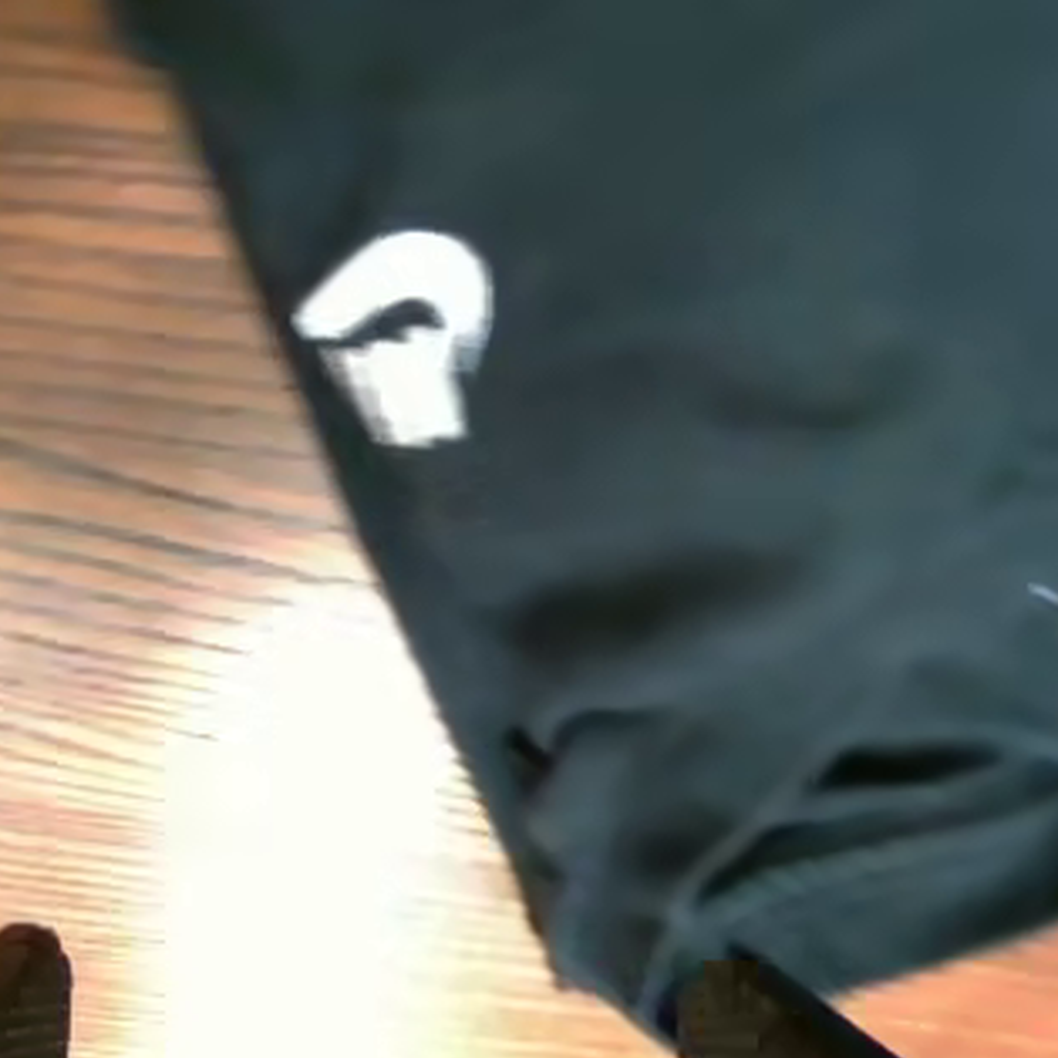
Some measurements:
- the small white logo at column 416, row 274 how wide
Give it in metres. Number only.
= 0.026
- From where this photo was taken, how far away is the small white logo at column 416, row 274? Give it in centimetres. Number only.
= 15.7
